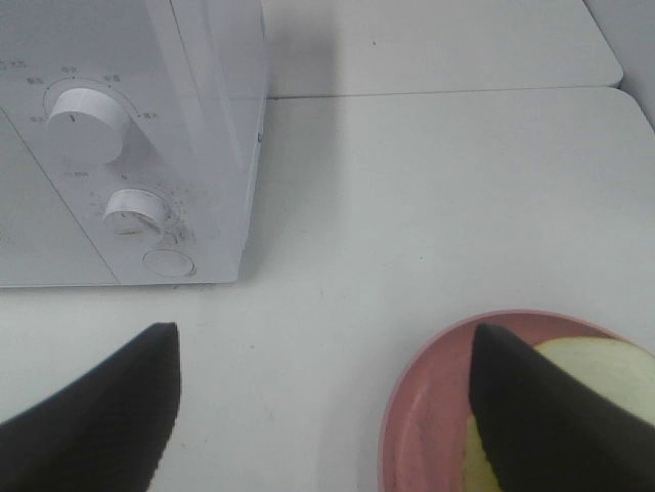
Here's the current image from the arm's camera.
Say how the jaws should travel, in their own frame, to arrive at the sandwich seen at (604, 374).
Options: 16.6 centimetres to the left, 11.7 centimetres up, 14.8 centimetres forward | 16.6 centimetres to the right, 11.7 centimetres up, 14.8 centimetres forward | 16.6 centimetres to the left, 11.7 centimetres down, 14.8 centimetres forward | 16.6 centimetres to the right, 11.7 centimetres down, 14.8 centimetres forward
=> 16.6 centimetres to the right, 11.7 centimetres down, 14.8 centimetres forward
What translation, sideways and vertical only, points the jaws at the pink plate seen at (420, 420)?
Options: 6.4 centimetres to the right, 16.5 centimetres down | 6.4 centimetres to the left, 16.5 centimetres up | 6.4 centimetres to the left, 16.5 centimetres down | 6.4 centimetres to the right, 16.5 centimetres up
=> 6.4 centimetres to the right, 16.5 centimetres down
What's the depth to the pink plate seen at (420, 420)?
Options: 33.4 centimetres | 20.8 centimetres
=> 33.4 centimetres
